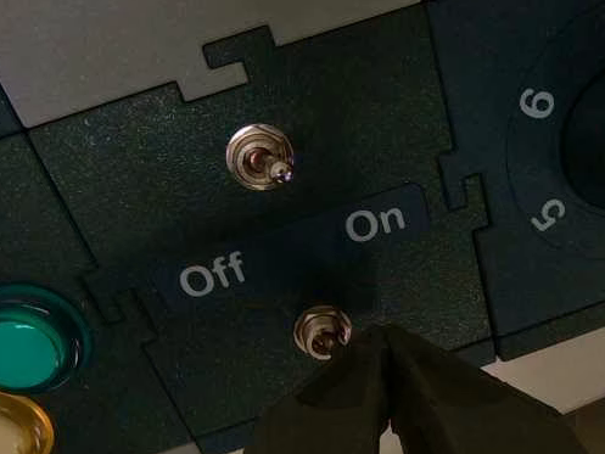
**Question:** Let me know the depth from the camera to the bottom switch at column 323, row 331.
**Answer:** 15.1 cm

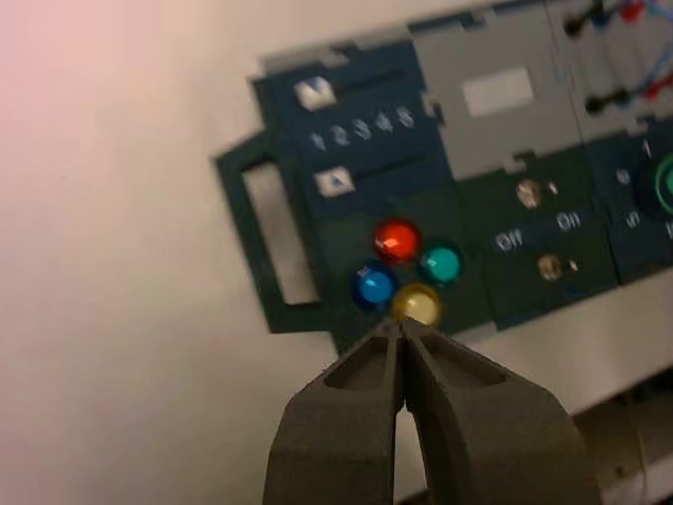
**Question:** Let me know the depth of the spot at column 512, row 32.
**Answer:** 30.4 cm

